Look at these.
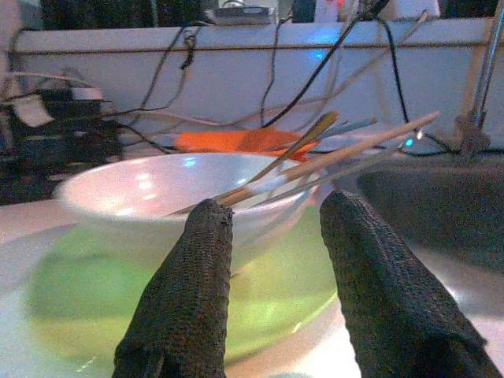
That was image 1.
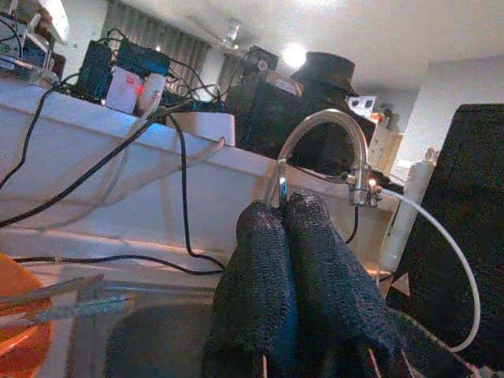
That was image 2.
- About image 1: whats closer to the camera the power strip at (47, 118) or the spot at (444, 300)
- the spot at (444, 300)
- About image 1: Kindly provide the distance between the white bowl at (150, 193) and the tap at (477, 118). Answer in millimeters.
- 539 mm
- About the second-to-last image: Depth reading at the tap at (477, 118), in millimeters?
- 522 mm
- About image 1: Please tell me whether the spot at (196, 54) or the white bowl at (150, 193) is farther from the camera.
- the spot at (196, 54)
